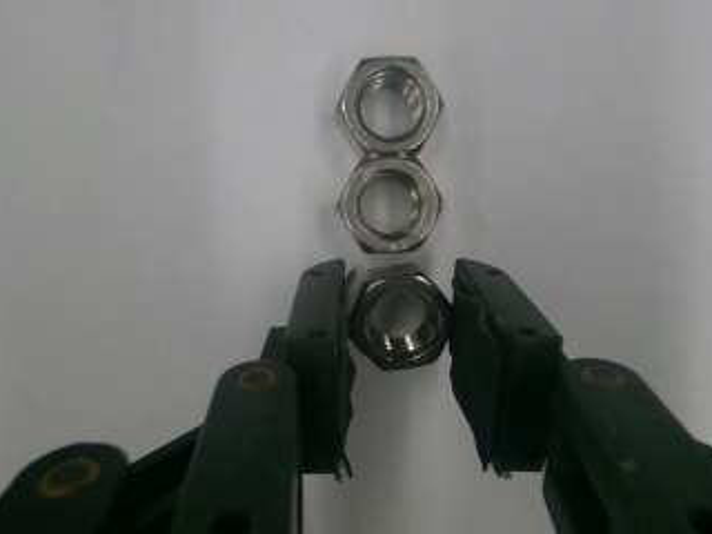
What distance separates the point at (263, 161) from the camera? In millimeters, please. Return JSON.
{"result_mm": 115}
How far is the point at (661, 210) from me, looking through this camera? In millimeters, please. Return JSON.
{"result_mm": 120}
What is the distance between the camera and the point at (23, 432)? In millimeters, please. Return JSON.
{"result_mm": 120}
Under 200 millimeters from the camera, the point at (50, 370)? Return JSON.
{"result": true}
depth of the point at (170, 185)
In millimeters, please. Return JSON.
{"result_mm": 115}
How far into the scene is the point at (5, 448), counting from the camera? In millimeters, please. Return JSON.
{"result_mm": 120}
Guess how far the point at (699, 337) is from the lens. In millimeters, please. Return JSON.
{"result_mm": 124}
